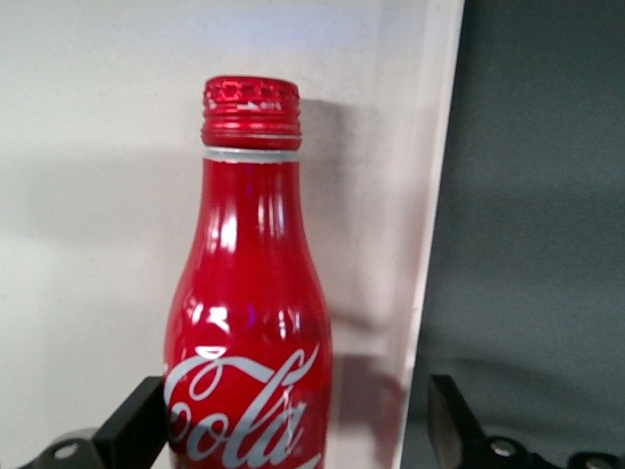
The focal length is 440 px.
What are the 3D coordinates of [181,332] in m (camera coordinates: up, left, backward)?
(-0.027, 0.036, -0.122)

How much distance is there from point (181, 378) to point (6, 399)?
132 mm

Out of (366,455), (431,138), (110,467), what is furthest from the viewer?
(366,455)

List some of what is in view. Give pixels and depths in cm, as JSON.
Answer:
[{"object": "bottle", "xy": [250, 301], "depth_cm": 11.7}, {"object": "tray", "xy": [65, 128], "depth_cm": 17.2}]

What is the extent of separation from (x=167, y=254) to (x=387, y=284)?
0.088 meters

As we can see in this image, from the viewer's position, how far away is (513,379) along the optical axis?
168 millimetres

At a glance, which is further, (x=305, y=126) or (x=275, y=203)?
(x=305, y=126)

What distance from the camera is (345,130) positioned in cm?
15.9

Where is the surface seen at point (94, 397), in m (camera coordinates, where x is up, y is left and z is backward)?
(-0.071, 0.095, -0.192)

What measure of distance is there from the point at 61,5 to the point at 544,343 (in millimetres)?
221

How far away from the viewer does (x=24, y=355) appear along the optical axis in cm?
19.3

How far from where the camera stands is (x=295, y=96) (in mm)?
125

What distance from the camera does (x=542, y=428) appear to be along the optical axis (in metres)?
0.169

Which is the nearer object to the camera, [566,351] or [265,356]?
[265,356]

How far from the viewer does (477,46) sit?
5.89 inches

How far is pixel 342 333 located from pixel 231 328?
6.7 cm

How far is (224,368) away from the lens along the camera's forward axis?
116 mm

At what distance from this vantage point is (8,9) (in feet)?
0.548
